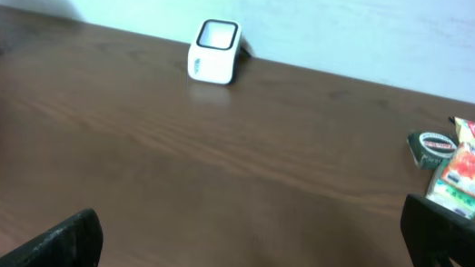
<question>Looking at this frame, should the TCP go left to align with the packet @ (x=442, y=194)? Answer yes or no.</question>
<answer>No.</answer>
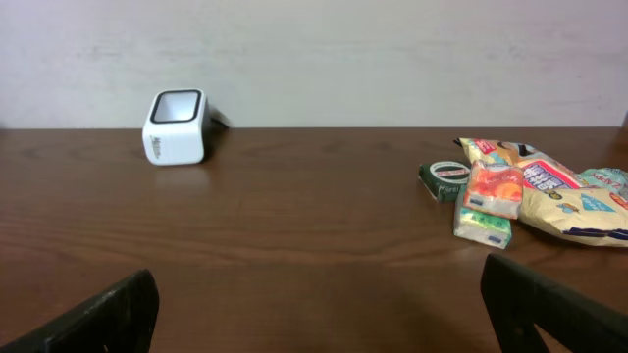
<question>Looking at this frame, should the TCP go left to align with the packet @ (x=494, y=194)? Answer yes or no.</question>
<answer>No.</answer>
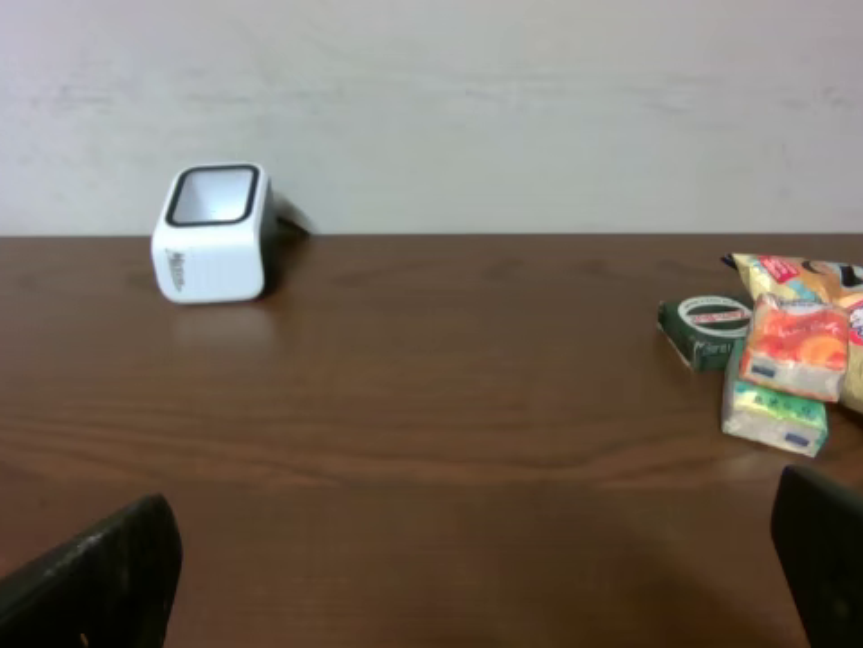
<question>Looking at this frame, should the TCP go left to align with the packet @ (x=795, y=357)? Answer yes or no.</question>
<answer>No.</answer>
